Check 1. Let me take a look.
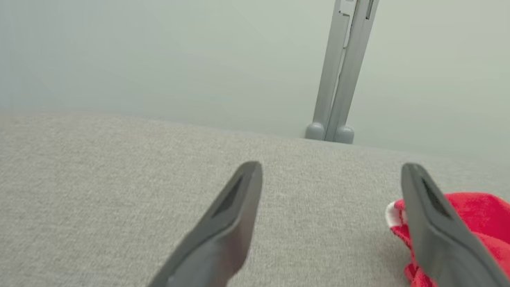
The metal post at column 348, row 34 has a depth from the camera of 0.625 meters.
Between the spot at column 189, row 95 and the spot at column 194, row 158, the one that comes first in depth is the spot at column 194, row 158.
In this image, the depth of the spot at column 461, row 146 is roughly 0.725 meters.
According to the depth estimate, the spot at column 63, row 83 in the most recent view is 0.718 meters from the camera.
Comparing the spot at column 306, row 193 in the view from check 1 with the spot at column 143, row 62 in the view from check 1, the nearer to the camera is the spot at column 306, row 193 in the view from check 1.
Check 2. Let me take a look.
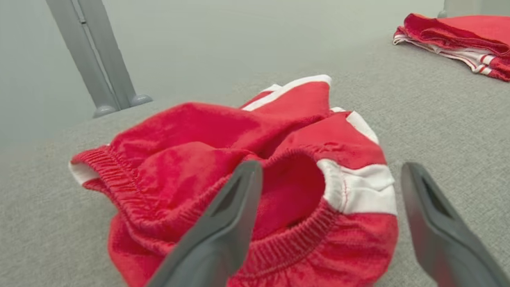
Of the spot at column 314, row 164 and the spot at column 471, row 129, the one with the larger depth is the spot at column 471, row 129.
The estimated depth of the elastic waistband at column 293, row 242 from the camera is 0.142 meters.
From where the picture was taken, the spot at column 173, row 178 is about 0.220 meters away.
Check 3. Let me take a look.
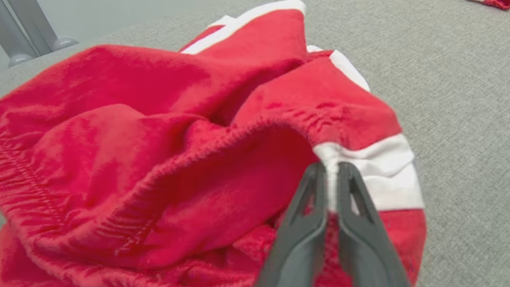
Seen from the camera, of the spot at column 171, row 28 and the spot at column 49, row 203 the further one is the spot at column 171, row 28.
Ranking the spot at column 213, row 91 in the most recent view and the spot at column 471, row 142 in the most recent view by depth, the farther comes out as the spot at column 471, row 142 in the most recent view.
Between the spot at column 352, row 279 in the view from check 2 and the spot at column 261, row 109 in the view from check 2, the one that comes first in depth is the spot at column 352, row 279 in the view from check 2.
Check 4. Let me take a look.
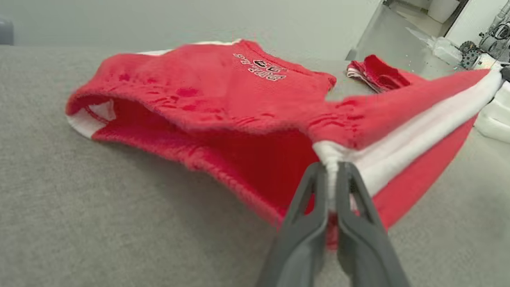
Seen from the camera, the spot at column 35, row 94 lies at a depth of 0.239 meters.
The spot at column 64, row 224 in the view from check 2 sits 0.259 meters from the camera.
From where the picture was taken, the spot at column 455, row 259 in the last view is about 0.241 meters away.
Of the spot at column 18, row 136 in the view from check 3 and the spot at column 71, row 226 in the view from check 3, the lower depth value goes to the spot at column 71, row 226 in the view from check 3.
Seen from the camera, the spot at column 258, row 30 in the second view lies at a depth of 0.777 meters.
